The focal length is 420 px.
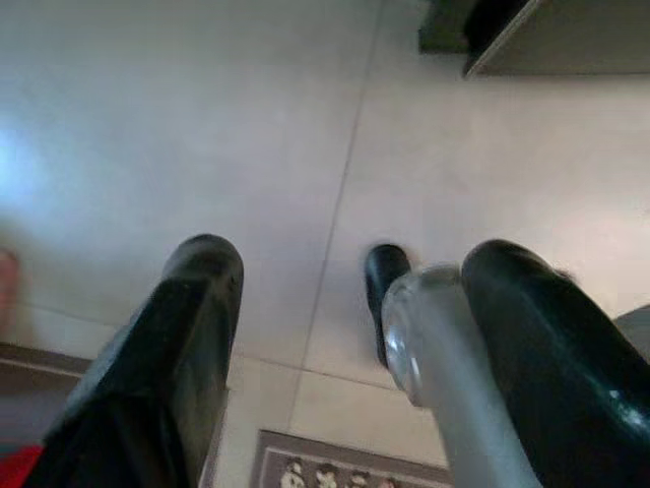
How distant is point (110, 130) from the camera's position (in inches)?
24.39

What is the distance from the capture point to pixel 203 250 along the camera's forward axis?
0.290 ft

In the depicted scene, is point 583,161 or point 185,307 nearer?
point 185,307

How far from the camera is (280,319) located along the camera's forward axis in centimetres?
63.1

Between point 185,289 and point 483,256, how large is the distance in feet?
0.21

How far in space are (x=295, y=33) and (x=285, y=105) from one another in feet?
0.35

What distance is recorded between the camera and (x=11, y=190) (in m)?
0.62

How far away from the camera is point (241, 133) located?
617 mm

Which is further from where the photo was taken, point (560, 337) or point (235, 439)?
point (235, 439)

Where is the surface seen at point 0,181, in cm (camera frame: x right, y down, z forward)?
(-49.7, -8.9, 62.5)

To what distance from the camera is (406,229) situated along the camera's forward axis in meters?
0.62

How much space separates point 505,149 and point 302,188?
12.06 inches

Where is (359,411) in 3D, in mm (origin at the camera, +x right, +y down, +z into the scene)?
(46, 262, 634)

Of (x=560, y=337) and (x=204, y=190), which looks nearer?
(x=560, y=337)

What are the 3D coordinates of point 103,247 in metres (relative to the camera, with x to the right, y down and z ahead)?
(-0.342, 0.011, 0.626)

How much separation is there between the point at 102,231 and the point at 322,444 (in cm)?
47.0

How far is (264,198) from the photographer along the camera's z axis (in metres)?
0.62

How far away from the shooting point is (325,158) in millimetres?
617

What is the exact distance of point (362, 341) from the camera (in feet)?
2.06

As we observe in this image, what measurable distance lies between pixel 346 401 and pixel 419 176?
35.8cm

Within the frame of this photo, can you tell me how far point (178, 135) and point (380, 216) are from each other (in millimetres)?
324
